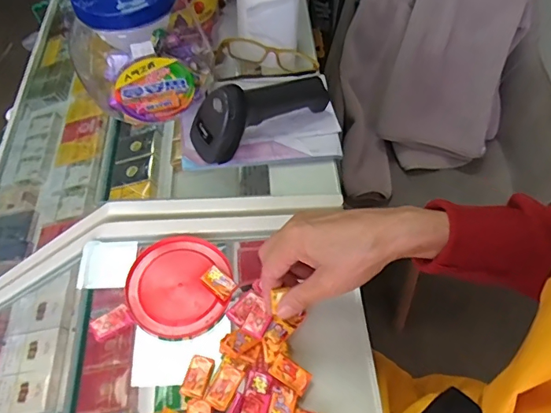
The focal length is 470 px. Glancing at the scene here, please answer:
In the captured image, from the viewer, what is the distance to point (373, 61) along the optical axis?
3.416 feet

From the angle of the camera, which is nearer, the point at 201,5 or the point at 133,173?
the point at 201,5

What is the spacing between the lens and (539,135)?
3.388 ft

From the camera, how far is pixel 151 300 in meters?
0.444

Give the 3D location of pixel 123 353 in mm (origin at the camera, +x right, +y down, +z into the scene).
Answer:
(-195, 189, 598)

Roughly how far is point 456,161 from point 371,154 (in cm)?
20.3

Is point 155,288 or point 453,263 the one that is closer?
point 453,263

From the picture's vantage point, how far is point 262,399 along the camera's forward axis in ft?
1.284

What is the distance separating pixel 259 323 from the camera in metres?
0.419

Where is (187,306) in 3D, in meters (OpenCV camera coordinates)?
(-0.084, 0.095, 0.446)

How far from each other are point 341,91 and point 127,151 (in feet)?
1.643

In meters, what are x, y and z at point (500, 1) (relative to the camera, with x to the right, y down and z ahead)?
(0.463, -0.423, 0.960)

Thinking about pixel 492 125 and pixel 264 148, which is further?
pixel 492 125

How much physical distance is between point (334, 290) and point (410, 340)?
3.487ft

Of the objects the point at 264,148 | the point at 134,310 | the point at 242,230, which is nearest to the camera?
the point at 134,310

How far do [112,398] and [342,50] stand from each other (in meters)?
0.821

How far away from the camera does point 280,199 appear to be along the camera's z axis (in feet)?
1.701

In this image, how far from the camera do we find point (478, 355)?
1.279 meters

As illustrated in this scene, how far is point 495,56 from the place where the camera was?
1.001m

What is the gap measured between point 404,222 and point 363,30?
0.799m

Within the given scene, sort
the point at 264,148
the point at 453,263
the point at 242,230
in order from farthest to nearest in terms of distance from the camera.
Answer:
1. the point at 264,148
2. the point at 242,230
3. the point at 453,263

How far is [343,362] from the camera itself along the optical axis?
0.425 meters

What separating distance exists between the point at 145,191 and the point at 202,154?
249 millimetres
